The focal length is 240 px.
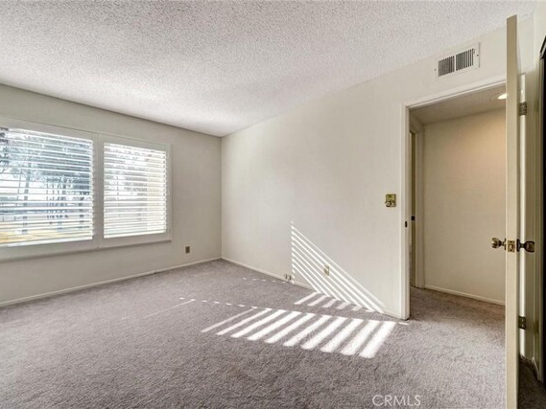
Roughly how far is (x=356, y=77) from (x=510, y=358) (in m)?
2.56

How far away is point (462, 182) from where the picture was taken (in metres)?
2.93

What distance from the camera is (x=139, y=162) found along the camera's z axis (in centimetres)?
400

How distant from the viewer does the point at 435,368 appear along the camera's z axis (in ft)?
5.28

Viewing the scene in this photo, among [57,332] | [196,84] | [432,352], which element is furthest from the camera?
[196,84]

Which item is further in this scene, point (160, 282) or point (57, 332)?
point (160, 282)

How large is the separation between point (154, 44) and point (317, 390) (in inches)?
113

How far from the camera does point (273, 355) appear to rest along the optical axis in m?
1.83

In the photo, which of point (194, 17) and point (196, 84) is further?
point (196, 84)

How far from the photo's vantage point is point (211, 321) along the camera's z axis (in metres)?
2.43

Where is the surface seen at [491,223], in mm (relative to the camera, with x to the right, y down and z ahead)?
(2587, 229, 2706)

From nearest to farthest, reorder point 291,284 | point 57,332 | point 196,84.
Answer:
1. point 57,332
2. point 196,84
3. point 291,284

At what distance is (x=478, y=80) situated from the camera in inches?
72.6

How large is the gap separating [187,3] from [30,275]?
351 centimetres

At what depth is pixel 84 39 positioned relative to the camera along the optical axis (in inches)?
81.5

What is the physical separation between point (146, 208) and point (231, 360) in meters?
3.06

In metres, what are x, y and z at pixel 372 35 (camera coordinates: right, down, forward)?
(0.81, -1.35, 1.90)

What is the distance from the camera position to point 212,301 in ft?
9.59

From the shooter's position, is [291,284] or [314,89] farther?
[291,284]

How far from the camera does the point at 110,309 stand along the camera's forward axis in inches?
109

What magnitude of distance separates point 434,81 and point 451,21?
481mm

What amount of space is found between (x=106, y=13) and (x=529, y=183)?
3200 mm

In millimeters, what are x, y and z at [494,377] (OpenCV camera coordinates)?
(1447, 1132, 1491)
